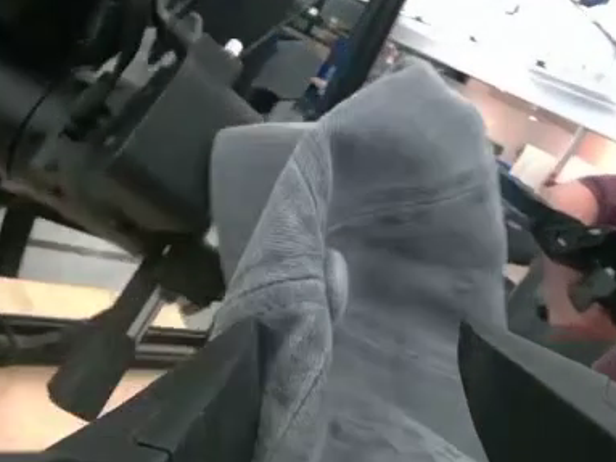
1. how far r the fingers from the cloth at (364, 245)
I estimate 0.03 meters.
